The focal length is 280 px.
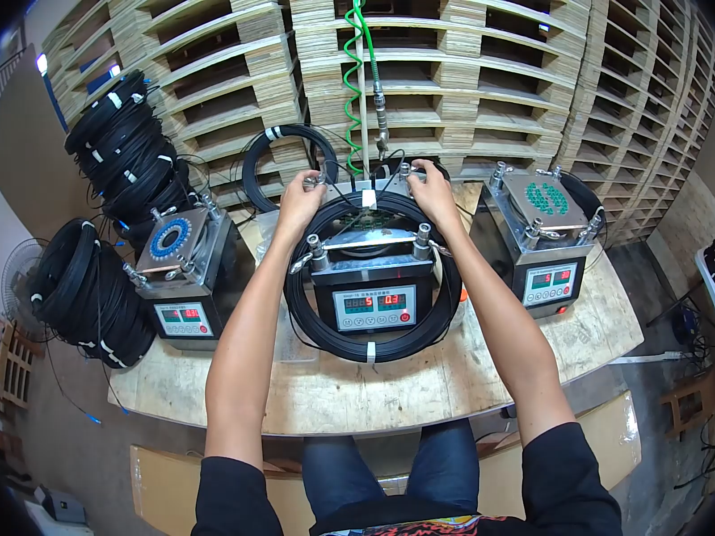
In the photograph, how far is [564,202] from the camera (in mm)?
453

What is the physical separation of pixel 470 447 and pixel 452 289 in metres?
0.415

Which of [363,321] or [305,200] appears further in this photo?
[363,321]

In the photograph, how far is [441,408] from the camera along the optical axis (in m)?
0.516

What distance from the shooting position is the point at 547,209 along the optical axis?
1.470ft

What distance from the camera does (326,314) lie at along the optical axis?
520mm

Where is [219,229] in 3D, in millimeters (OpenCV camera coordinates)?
(-314, -87, 566)

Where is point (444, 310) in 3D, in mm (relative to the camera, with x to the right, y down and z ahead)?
(156, 77, 471)

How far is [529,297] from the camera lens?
502mm

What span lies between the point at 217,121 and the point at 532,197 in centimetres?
94.7

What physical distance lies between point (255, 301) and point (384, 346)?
10.82 inches

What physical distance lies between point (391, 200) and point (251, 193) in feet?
1.973

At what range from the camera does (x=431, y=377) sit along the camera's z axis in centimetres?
55.8

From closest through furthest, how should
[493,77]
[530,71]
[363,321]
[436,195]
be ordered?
[436,195]
[363,321]
[530,71]
[493,77]

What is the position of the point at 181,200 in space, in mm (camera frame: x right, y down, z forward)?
(-566, -211, 727)

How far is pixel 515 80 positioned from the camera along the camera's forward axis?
860 mm

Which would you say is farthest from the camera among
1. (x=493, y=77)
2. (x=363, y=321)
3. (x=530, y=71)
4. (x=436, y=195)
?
(x=493, y=77)

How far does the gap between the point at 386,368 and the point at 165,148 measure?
909 mm

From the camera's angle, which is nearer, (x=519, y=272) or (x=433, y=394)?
(x=519, y=272)

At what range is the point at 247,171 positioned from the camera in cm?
82.4

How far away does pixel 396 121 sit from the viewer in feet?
2.683

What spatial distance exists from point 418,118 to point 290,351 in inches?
32.17

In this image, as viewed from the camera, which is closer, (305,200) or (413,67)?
(305,200)
